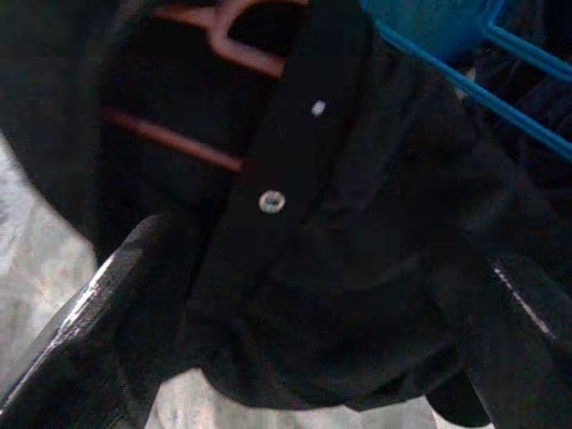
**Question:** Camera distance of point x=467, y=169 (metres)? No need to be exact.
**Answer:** 0.14 m.

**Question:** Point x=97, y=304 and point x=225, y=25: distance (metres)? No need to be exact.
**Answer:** 0.11 m.

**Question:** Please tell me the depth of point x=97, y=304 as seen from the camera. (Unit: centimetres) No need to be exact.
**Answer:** 6 cm.

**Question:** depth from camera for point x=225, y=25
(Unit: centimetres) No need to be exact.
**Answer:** 13 cm.

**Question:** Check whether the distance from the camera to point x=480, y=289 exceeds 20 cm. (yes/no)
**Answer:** No.

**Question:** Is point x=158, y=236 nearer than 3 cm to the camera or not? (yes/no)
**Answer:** No.

